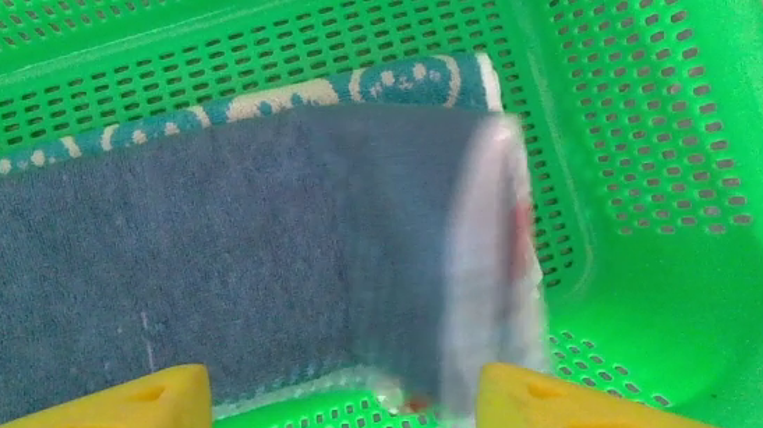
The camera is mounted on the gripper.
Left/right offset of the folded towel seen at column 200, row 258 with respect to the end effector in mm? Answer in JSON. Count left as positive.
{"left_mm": 61}
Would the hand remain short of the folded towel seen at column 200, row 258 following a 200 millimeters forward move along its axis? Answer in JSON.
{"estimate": false}
